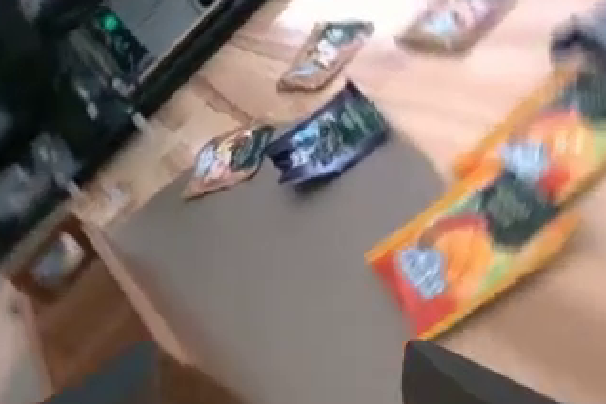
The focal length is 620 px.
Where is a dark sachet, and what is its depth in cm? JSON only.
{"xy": [324, 143], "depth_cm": 39.1}
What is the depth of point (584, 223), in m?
0.238
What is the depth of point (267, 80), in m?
0.543
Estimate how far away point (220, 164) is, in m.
0.483
